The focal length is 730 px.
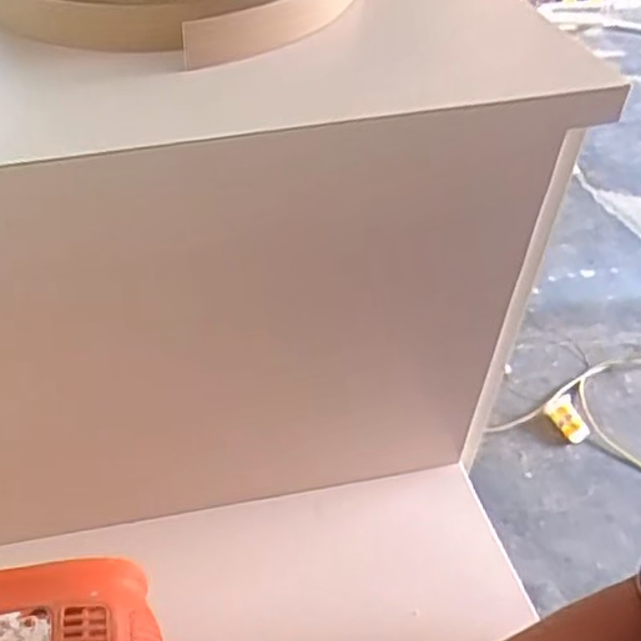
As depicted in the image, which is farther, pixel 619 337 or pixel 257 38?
pixel 619 337

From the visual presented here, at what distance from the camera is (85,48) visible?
37.3 cm

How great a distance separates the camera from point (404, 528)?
1.630 feet

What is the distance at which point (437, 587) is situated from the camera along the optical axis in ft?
1.53

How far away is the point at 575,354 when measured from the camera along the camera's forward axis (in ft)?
6.04

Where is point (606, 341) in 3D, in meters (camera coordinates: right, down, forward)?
(0.681, 0.057, 1.883)

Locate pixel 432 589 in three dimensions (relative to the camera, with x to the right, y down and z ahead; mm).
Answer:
(69, 171, 465)

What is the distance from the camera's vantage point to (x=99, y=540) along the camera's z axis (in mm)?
469

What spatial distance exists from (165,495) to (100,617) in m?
0.17

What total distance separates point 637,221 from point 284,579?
6.531 ft

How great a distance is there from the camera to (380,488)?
514mm

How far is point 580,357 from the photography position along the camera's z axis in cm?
182.7

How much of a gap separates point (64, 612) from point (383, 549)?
239mm

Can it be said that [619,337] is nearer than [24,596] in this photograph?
No

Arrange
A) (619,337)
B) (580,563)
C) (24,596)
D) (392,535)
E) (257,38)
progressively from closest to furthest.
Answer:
(24,596), (257,38), (392,535), (580,563), (619,337)

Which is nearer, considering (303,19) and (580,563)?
(303,19)

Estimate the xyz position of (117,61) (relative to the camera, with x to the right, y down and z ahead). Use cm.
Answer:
(-10.2, -12.8, 36.5)

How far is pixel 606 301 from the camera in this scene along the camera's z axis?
198.4cm

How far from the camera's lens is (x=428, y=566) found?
477mm

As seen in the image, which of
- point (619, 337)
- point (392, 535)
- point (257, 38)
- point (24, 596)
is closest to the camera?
point (24, 596)

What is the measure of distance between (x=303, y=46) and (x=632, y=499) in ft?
4.52

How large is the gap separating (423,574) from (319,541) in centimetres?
6.9

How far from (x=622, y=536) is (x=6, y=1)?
142.7 cm
